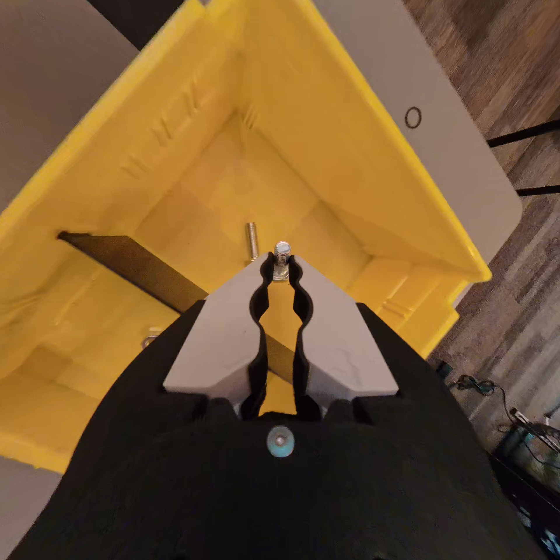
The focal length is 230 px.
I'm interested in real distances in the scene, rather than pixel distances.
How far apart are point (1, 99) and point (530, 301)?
2169 millimetres

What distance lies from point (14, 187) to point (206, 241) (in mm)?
130

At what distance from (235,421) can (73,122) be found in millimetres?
223

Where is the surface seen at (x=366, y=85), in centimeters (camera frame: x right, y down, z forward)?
(4.0, -9.1, 10.9)

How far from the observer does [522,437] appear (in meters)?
1.755

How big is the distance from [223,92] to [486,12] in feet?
5.102

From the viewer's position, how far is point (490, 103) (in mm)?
1067

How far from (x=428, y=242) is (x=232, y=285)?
142 millimetres

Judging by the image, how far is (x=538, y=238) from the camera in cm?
134.3

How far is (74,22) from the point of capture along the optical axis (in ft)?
0.501

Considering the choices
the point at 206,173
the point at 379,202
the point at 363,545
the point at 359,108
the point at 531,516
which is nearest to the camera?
the point at 363,545

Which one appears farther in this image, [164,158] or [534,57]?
[534,57]

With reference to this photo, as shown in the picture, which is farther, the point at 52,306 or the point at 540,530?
the point at 540,530

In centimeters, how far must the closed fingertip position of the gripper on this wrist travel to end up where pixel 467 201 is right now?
25.7

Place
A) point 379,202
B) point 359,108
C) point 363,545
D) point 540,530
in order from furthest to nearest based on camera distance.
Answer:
point 540,530, point 379,202, point 359,108, point 363,545

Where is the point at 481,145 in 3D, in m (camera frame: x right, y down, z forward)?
(0.222, -0.149, 0.260)

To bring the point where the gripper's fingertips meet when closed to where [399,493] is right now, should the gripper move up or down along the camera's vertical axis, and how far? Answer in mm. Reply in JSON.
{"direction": "down", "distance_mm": 53}

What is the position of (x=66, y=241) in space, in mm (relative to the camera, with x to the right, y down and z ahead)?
(-100, -18, 110)

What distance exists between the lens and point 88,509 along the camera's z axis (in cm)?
4.1

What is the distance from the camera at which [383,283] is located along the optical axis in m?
0.216

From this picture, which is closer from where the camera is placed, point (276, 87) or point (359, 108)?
point (359, 108)

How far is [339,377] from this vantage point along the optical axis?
0.067m

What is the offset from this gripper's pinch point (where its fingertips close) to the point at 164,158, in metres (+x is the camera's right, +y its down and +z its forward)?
(-0.071, -0.060, -0.009)

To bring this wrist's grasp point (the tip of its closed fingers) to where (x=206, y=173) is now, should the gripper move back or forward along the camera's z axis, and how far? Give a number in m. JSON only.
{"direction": "forward", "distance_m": 0.036}

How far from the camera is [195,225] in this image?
19.4 cm

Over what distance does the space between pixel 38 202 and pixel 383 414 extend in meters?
0.135

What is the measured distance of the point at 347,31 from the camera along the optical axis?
0.199 metres
